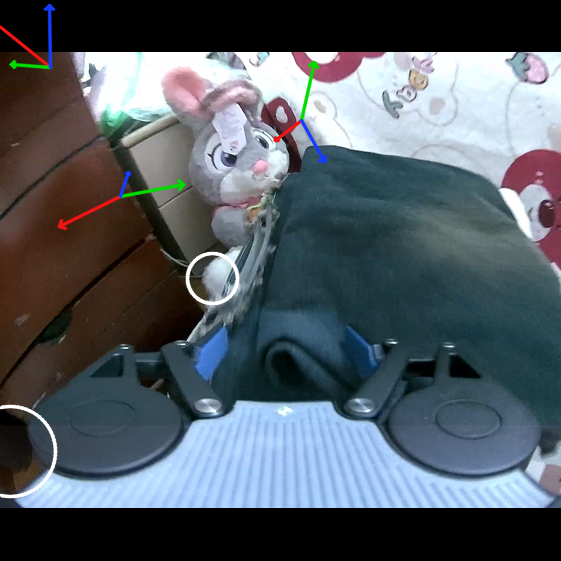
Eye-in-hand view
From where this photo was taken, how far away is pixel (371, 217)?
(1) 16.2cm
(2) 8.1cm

1

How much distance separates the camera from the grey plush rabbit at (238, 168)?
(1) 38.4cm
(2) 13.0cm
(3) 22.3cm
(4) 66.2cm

1

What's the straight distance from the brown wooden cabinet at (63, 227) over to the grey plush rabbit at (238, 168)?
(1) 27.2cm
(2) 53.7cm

1

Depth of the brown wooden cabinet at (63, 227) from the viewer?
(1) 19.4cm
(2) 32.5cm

1

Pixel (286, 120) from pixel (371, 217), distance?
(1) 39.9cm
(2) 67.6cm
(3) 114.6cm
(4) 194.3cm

1

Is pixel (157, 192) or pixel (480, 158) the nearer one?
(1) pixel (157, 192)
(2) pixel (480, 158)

2

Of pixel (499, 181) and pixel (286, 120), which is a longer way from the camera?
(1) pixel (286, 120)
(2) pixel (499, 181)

1

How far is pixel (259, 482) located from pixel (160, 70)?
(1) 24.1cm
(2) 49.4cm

2

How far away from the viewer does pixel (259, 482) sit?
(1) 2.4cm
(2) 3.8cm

2

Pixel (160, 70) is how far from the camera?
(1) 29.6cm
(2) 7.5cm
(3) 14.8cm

1

